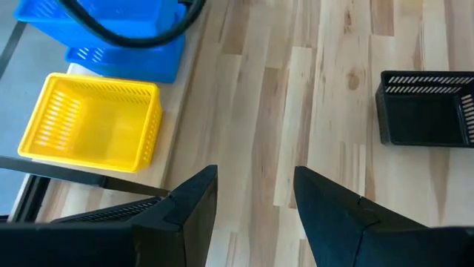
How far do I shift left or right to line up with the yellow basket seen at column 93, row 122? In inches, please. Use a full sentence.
The left-right offset of the yellow basket with respect to the end effector is 9.3 inches to the left.
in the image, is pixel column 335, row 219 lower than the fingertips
Yes.
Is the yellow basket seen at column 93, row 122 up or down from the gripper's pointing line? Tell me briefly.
Move the gripper down.
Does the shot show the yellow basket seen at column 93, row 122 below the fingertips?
No.
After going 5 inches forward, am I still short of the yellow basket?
Yes
